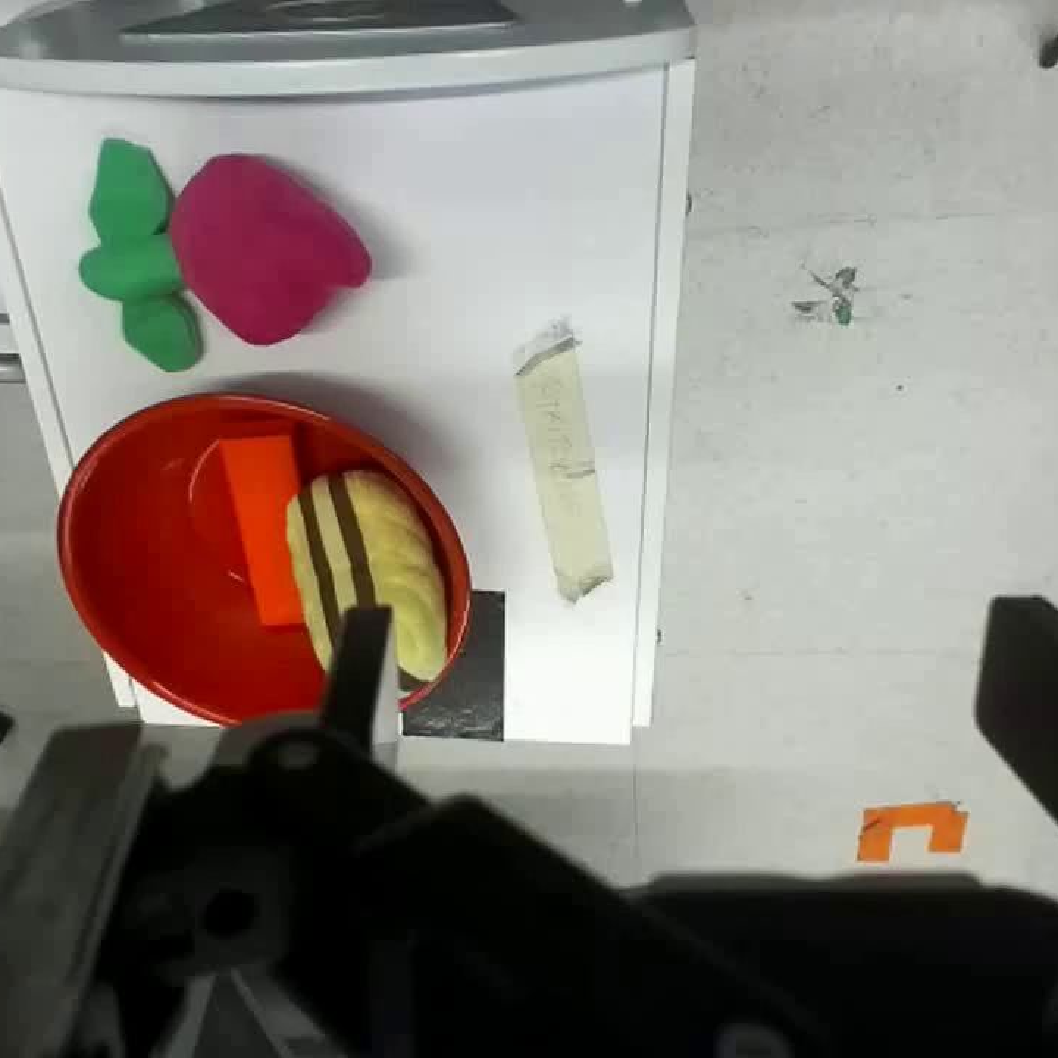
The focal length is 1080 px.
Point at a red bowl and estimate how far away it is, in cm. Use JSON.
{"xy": [152, 560], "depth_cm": 45.2}
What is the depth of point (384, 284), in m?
0.392
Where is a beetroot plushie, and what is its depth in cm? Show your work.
Pixel: (269, 252)
Edge pixels: (190, 180), (321, 310)
Span in the image = √((321 - 190)² + (310 - 180)²) = 185 px
Real span ≈ 6.0 cm
Depth = focal length · real span / span in the image = 1080 · 6.0 / 185 = 35.0 cm
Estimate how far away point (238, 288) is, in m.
0.353
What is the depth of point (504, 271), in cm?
38.5
